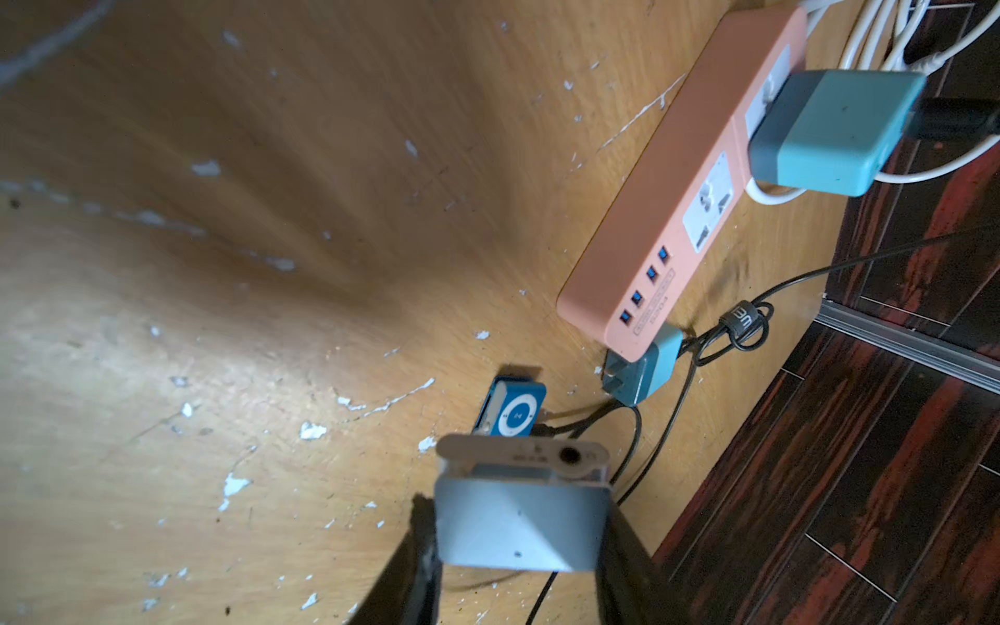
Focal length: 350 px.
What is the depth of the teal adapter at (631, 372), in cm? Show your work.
Physical span ≈ 5.3 cm
Edge pixels: (603, 387), (679, 350)
Span in the image = √((679 − 603)² + (387 − 350)²) = 85 px
Distance from the camera = focal length × physical span / span in the image = 350 × 5.3 / 85 = 21.8 cm
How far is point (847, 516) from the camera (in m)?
0.555
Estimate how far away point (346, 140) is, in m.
0.093
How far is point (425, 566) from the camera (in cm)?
7.9
